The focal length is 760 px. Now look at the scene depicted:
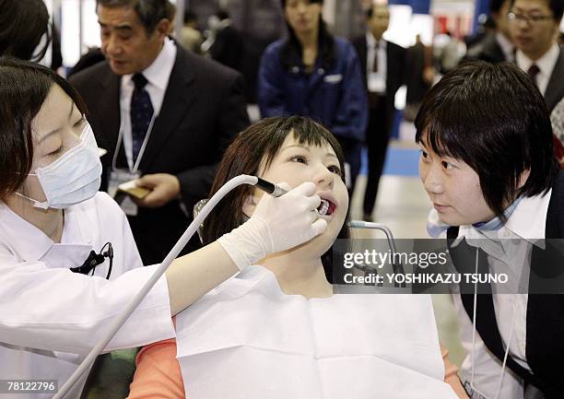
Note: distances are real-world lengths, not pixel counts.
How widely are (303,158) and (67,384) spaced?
0.69 metres

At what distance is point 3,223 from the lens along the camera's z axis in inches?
62.2

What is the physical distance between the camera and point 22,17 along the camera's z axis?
230 centimetres

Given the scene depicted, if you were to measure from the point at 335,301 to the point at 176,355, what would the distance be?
1.28 ft

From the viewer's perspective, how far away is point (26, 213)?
1.62 m

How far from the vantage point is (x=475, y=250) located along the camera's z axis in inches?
68.9

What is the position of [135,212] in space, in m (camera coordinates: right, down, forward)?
(-0.51, 0.05, 2.67)

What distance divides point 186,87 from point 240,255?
1.46 m

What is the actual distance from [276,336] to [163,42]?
1557 mm

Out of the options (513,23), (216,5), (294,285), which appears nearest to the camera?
(294,285)

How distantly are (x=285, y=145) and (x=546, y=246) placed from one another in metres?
0.61

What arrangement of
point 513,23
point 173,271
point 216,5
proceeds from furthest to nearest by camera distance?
point 216,5 → point 513,23 → point 173,271

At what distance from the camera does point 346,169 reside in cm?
374

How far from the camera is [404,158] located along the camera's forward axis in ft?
29.4

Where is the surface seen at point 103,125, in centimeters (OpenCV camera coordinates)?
(-64, -26, 273)

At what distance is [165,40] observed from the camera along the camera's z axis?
2.82 m

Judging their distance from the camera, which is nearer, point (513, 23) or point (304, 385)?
point (304, 385)

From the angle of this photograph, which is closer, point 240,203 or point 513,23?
point 240,203

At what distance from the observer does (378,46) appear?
5.77m

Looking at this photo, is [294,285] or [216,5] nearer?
[294,285]

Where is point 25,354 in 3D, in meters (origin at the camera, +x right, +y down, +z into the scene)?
(-0.54, 0.32, 1.59)

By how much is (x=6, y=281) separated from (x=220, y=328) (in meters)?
0.41

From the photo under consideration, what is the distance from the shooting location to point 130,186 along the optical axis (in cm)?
256
